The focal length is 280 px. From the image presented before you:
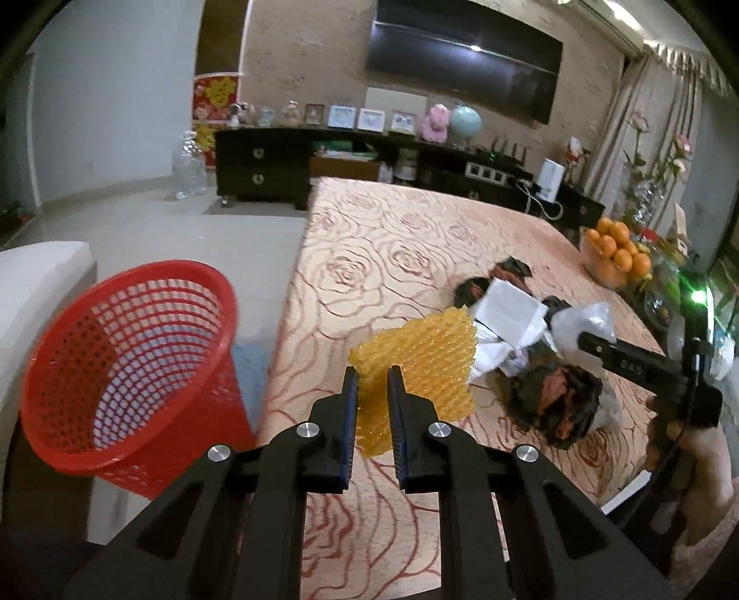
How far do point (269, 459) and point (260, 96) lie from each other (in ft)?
6.361

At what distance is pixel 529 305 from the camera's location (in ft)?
0.716

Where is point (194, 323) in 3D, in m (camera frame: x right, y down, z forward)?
(-0.172, 0.016, 0.243)

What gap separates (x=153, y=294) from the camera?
0.225 m

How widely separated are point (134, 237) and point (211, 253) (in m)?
0.579

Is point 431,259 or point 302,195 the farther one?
point 302,195

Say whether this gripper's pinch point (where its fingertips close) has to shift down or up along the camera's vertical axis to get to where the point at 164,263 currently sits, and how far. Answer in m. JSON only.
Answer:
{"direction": "up", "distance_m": 0.076}

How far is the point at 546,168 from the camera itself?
4.164 feet

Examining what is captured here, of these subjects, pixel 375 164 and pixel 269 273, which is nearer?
pixel 269 273

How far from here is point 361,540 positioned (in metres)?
0.135

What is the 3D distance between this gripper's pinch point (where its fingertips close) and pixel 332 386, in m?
0.103

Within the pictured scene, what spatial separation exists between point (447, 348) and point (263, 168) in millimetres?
1432

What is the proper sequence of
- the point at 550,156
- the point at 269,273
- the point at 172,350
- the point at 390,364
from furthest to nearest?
the point at 550,156 → the point at 269,273 → the point at 172,350 → the point at 390,364

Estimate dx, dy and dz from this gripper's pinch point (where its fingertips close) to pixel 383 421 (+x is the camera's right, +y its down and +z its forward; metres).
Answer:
(0.006, 0.018, -0.005)

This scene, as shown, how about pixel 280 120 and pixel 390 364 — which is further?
pixel 280 120

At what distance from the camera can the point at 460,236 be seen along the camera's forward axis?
491mm

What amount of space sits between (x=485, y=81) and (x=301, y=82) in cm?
110.1

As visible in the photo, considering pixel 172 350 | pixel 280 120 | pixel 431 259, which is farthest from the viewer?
pixel 280 120

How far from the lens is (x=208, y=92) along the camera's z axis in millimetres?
1201

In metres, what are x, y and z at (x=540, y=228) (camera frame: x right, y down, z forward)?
(0.462, -0.214, 0.654)

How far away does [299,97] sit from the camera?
1.353 meters

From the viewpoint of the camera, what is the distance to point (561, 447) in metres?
0.189

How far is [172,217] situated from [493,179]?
68.73 inches

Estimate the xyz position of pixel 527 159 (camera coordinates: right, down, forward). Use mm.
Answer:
(1088, -1018, 1568)

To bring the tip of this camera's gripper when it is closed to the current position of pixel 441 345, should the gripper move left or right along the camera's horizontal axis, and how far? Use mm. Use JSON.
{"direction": "right", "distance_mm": 38}

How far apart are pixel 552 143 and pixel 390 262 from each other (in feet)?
6.745

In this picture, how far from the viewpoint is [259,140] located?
1.145 m
